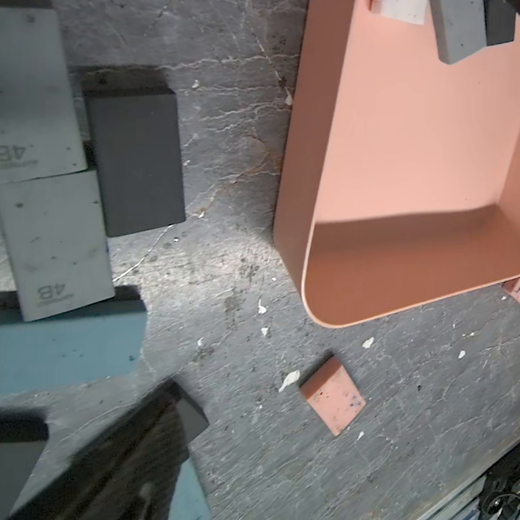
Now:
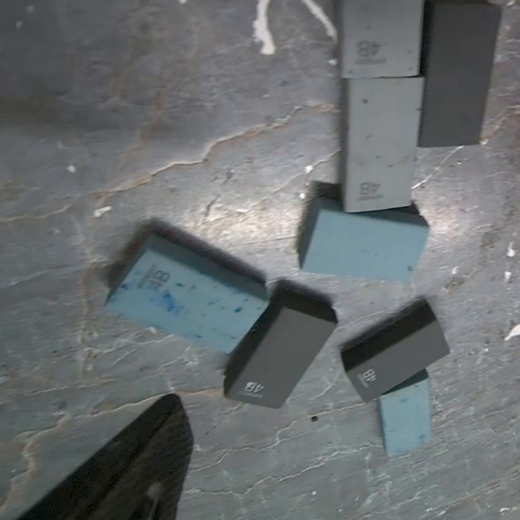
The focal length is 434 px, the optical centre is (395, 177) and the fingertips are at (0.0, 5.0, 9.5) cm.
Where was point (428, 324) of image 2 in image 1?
[168, 410]
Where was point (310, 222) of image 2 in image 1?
out of view
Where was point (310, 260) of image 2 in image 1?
out of view
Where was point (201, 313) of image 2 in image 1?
out of view
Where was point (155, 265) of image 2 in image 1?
out of view
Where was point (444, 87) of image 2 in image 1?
[122, 176]
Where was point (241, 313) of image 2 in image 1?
out of view
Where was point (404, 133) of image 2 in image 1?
[85, 228]
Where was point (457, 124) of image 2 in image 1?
[151, 208]
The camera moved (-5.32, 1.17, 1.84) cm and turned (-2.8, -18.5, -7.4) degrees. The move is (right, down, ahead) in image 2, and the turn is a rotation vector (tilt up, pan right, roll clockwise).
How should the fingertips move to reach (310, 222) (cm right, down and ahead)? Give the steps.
In image 1: out of view, so can't triangulate
Estimated depth ≈ 15.1 cm
Right of the camera = (x − centre x) × depth / focal length = (310 − 395) × 15.1 / 434 = -3.0 cm
Down from the camera = (y − centre y) × depth / focal length = (222 − 177) × 15.1 / 434 = 1.6 cm
Offset = (right, down, depth) − fingertips = (-3.0, 1.6, 15.1) − (0.0, 5.0, 9.5) = (-3.0, -3.4, 5.6) cm
Between the fingers? no
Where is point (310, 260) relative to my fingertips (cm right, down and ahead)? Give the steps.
In image 1: out of view, so can't triangulate
Estimated depth ≈ 15.3 cm
Right of the camera ≈ -3.0 cm
Down from the camera ≈ 2.7 cm
Offset = (right, down, depth) − fingertips = (-3.0, 2.7, 15.3) − (0.0, 5.0, 9.5) = (-3.0, -2.3, 5.8) cm
Between the fingers? no
